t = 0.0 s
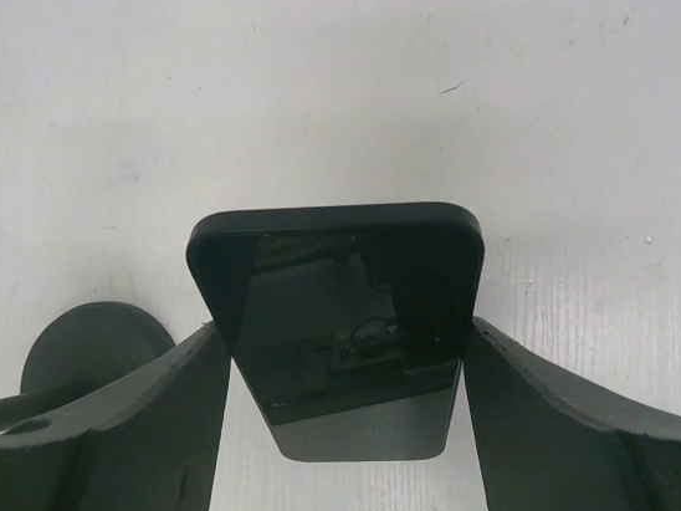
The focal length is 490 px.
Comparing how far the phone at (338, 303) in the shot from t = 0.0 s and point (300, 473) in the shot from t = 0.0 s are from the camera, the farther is point (300, 473) in the shot from t = 0.0 s.
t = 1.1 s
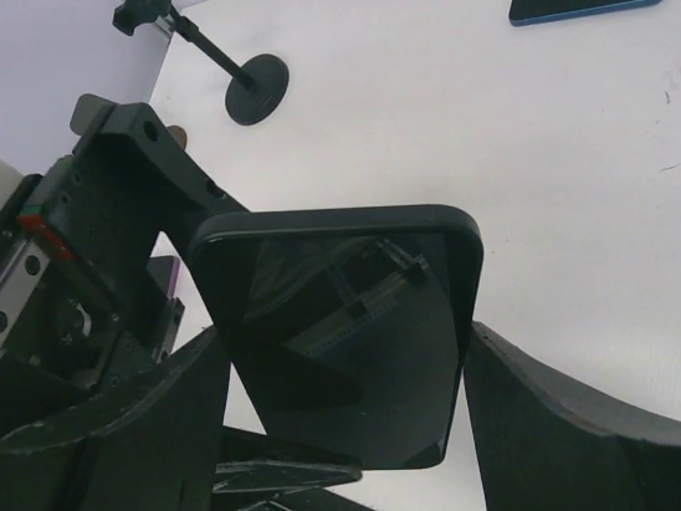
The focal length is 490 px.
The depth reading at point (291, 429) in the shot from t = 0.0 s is 18.0 centimetres.
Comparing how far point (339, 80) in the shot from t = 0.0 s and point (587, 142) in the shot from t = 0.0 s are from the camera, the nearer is point (587, 142) in the shot from t = 0.0 s.
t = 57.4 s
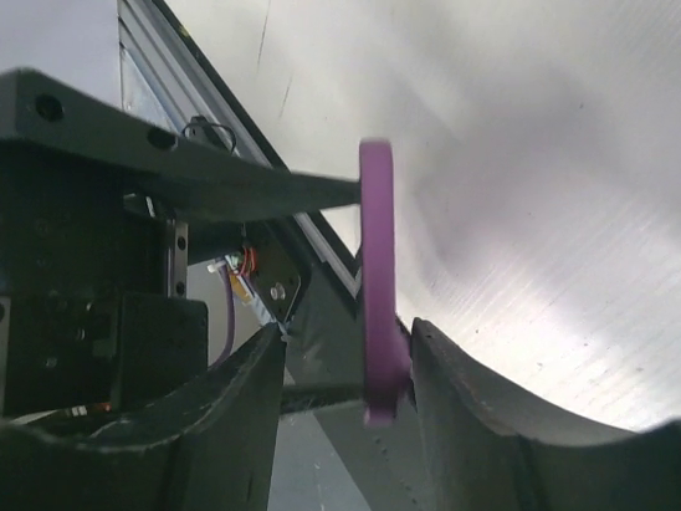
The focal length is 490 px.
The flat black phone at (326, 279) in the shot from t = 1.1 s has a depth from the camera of 12.4 centimetres.
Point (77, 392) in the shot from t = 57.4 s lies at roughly 14.9 centimetres from the camera.
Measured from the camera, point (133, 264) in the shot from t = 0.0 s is 31.8 centimetres away.
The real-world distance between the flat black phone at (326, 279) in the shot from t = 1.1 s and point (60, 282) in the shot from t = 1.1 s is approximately 9.9 centimetres.
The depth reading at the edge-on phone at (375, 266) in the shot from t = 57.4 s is 11.6 centimetres.
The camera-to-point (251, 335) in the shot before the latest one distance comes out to 13.9 centimetres.
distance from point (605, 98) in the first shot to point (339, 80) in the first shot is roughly 14.9 centimetres
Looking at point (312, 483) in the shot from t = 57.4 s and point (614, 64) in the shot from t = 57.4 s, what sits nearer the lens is point (614, 64) in the shot from t = 57.4 s.
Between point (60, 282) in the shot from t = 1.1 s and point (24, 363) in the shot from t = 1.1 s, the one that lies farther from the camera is point (60, 282) in the shot from t = 1.1 s.
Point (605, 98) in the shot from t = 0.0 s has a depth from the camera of 25.7 centimetres.
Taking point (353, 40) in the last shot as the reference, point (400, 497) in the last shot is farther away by 7.2 centimetres.
